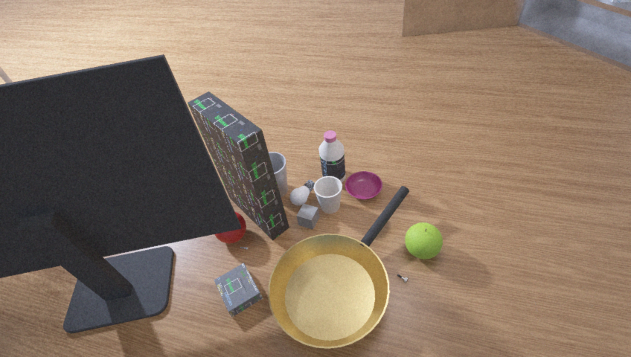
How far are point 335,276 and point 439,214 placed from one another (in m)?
0.290

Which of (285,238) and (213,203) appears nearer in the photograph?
(213,203)

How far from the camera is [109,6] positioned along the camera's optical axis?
2050 millimetres

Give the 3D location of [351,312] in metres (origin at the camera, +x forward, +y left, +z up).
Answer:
(0.708, -0.071, -0.264)

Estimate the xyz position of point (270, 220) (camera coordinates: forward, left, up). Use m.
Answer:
(0.798, 0.100, -0.094)

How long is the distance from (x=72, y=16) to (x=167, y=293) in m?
1.979

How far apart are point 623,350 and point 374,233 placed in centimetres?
46.8

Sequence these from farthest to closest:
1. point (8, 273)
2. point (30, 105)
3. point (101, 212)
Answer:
point (8, 273)
point (101, 212)
point (30, 105)

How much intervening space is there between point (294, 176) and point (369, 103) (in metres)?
0.386

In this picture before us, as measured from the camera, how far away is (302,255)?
2.591 feet

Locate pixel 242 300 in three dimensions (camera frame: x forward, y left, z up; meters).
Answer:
(0.724, 0.148, -0.246)

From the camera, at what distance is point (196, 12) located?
6.073 ft

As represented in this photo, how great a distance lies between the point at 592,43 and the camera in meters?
1.236

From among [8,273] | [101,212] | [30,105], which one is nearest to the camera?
[30,105]

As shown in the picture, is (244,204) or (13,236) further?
(244,204)

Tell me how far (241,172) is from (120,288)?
357mm

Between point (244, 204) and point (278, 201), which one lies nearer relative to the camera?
point (278, 201)

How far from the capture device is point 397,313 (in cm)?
70.0

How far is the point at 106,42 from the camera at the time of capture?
67.50 inches

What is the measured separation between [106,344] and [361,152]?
0.746 metres

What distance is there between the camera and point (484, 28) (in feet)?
4.649

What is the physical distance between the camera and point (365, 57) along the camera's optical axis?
1365 mm

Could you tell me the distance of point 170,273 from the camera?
808 mm
